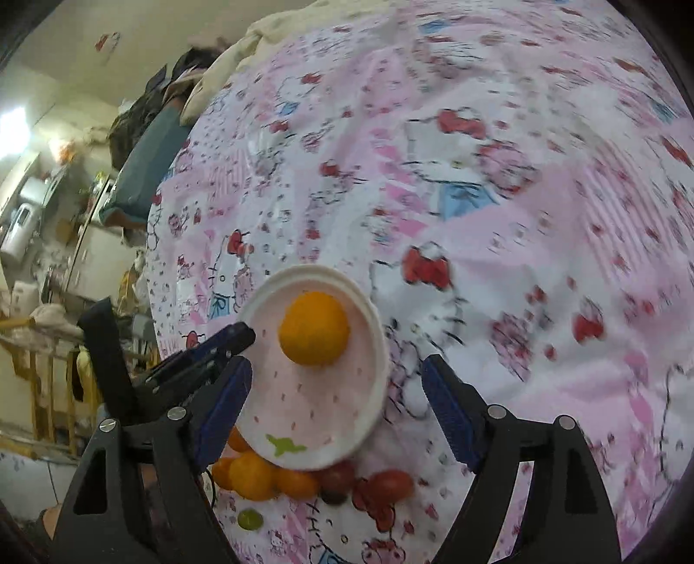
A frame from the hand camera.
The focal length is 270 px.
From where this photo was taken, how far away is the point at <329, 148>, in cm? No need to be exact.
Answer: 30 cm.
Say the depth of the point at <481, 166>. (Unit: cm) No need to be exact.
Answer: 19 cm.
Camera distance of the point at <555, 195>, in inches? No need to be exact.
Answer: 6 in.
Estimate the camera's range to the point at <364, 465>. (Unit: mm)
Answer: 192 mm.
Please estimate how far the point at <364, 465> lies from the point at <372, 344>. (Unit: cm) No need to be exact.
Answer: 11 cm.
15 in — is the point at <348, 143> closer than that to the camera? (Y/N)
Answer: Y.
